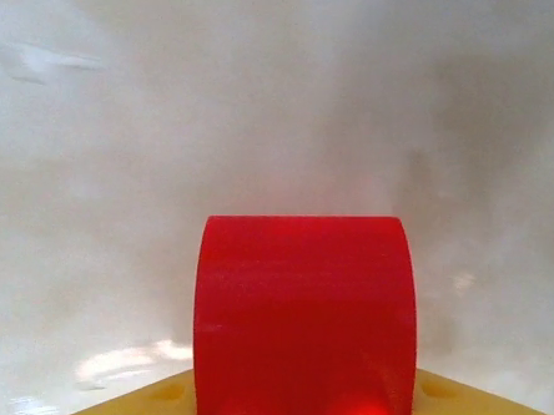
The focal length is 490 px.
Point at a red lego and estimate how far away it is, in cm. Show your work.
Position in the image: (307, 310)
Endpoints: (195, 360), (414, 360)
Size in the image = 414 - 195 = 219 px
Physical size ≈ 3.2 cm
Distance = focal length × physical size / size in the image = 490 × 3.2 / 219 = 7.2 cm
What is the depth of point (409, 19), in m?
0.09
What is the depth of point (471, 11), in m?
0.09
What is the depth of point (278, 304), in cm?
7.1
